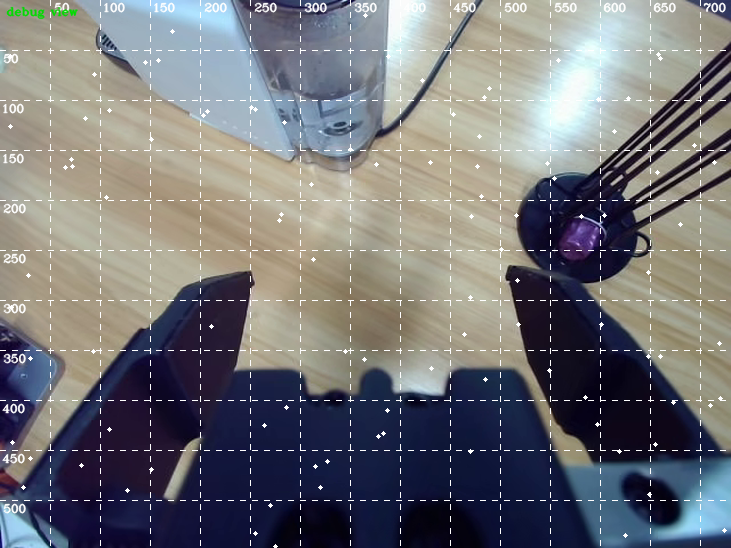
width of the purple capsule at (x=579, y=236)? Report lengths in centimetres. 3.2 cm
